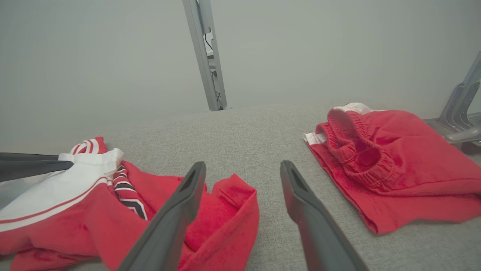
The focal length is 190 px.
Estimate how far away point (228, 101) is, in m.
0.713
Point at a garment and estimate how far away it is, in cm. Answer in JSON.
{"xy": [404, 176], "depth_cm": 17.0}
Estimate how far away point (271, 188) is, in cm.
20.6
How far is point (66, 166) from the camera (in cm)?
22.4
